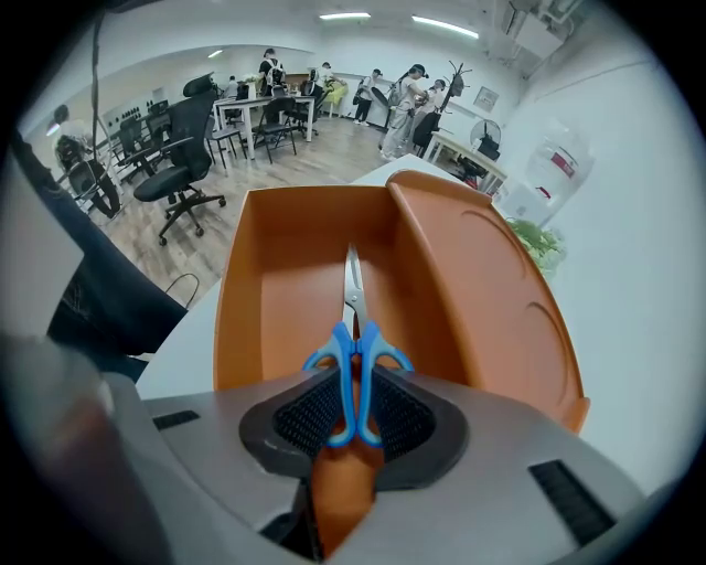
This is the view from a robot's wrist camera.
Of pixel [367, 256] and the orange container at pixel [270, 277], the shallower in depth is the orange container at pixel [270, 277].
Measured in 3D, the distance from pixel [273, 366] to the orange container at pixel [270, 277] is 0.076 m.
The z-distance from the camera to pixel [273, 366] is 0.110 m.
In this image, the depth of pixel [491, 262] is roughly 0.109 m.
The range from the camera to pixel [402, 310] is 0.138 m.
